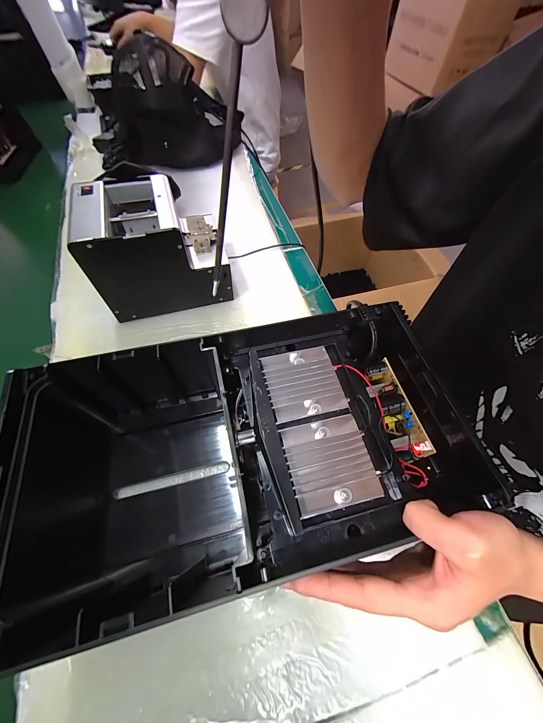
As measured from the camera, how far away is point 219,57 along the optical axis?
0.738 m

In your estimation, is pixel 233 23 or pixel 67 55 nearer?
pixel 233 23

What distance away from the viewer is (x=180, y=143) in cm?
58.8

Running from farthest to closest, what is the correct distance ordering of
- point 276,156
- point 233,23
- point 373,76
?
point 276,156, point 373,76, point 233,23

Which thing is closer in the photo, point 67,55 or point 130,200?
point 130,200

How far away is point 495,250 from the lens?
0.232 meters

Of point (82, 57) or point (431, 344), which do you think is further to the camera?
point (82, 57)

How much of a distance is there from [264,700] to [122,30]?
1808 millimetres

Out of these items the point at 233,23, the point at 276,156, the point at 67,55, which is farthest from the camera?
the point at 276,156

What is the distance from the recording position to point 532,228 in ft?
0.664

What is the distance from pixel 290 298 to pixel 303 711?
464mm

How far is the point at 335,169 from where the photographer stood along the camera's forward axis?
0.277m

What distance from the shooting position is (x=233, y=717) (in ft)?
0.721

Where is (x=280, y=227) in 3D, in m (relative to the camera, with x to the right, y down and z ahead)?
(0.019, -0.277, 0.557)

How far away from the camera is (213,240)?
401 millimetres

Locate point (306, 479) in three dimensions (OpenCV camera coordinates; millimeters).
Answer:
(30, 100, 227)

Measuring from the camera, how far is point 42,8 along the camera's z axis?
0.643m

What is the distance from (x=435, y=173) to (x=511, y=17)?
269.5cm

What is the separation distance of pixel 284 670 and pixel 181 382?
29.0 cm

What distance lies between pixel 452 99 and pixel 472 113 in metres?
0.025

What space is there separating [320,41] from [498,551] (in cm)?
32.0

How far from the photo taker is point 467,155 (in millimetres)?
208

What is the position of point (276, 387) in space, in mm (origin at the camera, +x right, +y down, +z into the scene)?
(5, 26, 269)
